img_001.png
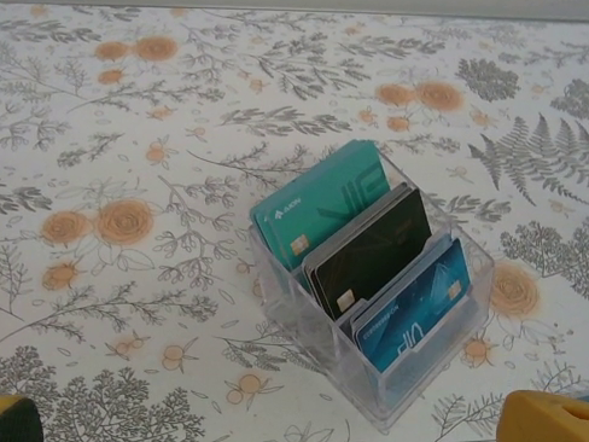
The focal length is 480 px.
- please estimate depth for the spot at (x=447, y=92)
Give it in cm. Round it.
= 44
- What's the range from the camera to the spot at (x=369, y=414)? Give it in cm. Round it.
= 26
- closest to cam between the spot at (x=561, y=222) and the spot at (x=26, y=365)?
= spot at (x=26, y=365)
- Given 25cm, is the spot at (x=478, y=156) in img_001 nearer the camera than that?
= No
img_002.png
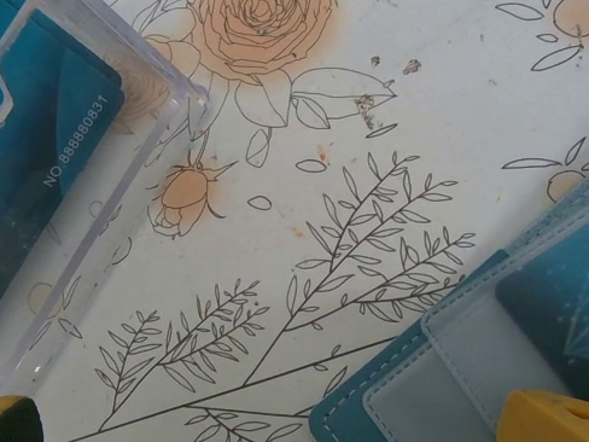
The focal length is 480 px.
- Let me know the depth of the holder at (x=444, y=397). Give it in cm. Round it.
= 10
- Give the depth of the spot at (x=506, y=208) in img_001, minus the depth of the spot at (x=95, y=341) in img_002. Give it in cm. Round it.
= 25
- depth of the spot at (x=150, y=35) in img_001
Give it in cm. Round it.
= 45
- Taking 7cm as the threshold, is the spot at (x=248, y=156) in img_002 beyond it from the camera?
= Yes
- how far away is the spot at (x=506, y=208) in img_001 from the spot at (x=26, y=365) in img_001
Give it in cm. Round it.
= 34
